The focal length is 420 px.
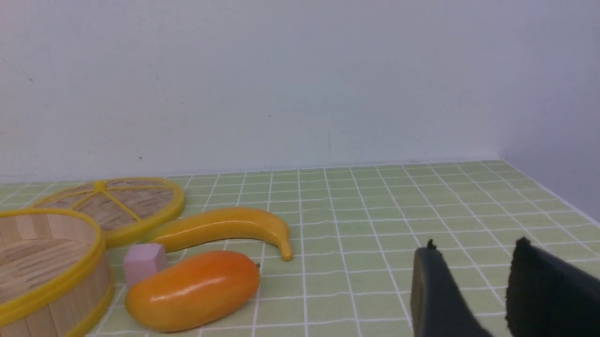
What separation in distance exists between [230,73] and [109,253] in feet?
1.115

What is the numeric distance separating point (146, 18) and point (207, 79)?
0.129 metres

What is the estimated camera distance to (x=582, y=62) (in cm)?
71.5

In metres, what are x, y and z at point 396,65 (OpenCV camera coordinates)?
(0.146, -0.186, 0.712)

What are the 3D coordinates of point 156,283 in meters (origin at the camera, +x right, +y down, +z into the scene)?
(-0.140, 0.098, 0.391)

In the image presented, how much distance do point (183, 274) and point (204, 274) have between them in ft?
0.063

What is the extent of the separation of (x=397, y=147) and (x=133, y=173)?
0.478m

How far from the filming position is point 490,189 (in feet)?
2.169

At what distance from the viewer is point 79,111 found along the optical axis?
0.724m

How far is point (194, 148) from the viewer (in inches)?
29.82

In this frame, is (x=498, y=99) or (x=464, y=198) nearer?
(x=464, y=198)

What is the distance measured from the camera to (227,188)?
708 millimetres

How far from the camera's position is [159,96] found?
0.720m

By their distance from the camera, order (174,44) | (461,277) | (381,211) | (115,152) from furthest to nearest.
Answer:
(115,152) > (174,44) > (381,211) > (461,277)

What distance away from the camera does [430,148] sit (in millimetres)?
771

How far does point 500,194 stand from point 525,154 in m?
0.183

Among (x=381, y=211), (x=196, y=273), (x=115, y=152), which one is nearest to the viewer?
(x=196, y=273)

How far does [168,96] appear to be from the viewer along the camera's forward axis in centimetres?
72.1

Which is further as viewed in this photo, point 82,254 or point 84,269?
point 82,254

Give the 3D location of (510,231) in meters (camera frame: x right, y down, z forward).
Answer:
(0.255, 0.071, 0.540)

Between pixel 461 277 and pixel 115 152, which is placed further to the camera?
pixel 115 152

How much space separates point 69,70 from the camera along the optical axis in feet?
2.286

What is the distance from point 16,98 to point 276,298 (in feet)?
1.917
